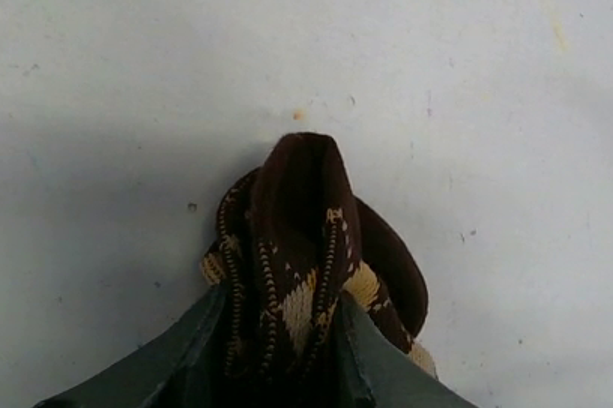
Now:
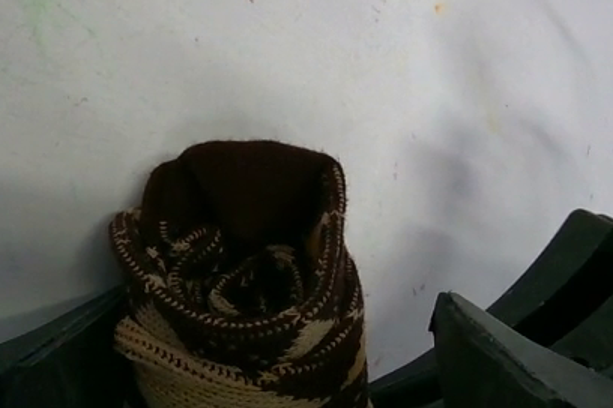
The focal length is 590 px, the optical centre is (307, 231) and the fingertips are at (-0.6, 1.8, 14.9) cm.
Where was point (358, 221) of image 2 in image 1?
[383, 166]
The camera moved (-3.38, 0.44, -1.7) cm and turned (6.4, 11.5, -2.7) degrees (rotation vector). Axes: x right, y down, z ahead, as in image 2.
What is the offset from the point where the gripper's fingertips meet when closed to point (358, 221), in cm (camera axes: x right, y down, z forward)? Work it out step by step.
Match in image 1: (383, 166)
Lens distortion: small
Corrected for the turn = (383, 166) rotated by (-6.4, -11.5, 2.7) degrees = (265, 233)
Shift in x = 265 − 358 = -93 px
Pixels from centre = 265 − 307 = -42 px
Depth = (focal length × move right − pixels from centre × move ahead) / shift = (590 × (-3.38) − (-42) × (-1.7)) / (-93) = (-1994.2 − 71.4) / (-93) = -2065.6 / (-93) = 22.2 cm
Right of the camera = (x − centre x) × depth / focal length = (358 − 307) × 22.2 / 590 = 1.9 cm
Down from the camera = (y − centre y) × depth / focal length = (221 − 231) × 22.2 / 590 = -0.4 cm
Offset = (right, down, depth) − fingertips = (1.9, -0.4, 22.2) − (-0.6, 1.8, 14.9) = (2.5, -2.2, 7.3) cm
Between the fingers? no
